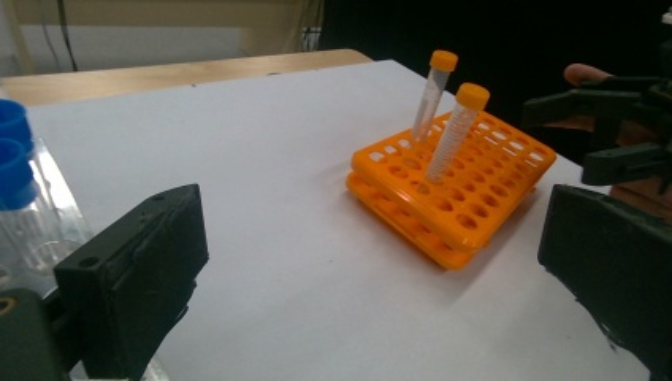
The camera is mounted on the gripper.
- If you measured straight from point (664, 151) to point (476, 281) with a ruler, what would you get (cm)?
- 15.1cm
- From point (168, 19), how far is point (270, 78) (cm)?
- 128.4cm
- Estimate how far from the lens point (664, 151) is. I need it in cm.
- 21.3cm
- From where this photo was taken, how far away is point (159, 327) (cm)?
- 7.0cm
- Work out how far point (270, 78) is from the camera's viewpoint. I need it in cm.
- 47.2cm
- Depth ordering question: point (476, 281) in front of point (289, 296) relative to the camera?
- Nope
